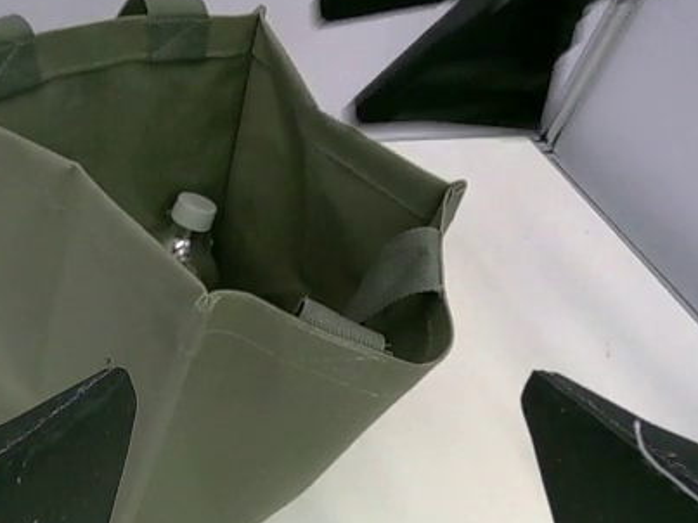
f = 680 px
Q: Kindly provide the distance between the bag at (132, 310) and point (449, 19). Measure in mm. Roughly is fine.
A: approx. 177 millimeters
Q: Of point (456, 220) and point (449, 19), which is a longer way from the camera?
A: point (456, 220)
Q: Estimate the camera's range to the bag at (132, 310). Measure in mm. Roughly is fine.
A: approx. 291 millimeters
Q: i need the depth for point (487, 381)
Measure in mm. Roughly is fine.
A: approx. 692 millimeters
